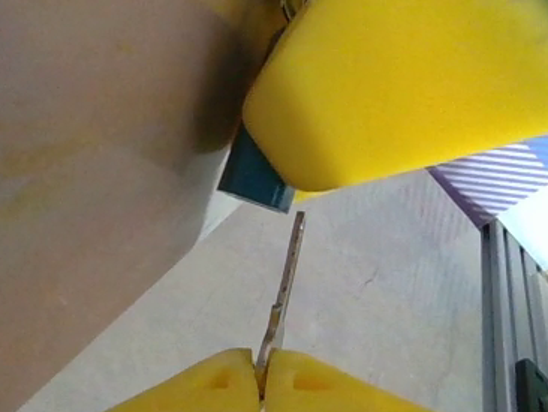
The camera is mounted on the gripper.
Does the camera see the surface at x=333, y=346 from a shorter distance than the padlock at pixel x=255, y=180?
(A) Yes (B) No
B
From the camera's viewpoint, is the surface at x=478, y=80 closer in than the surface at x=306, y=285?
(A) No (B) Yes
B
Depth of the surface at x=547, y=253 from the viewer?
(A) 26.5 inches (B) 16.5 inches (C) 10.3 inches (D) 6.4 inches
A
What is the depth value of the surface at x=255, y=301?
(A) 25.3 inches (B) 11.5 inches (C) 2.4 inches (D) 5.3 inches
B
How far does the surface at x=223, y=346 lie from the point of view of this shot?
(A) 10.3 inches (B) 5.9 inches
A
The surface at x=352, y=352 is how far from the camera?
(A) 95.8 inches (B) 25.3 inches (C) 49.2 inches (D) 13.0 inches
D
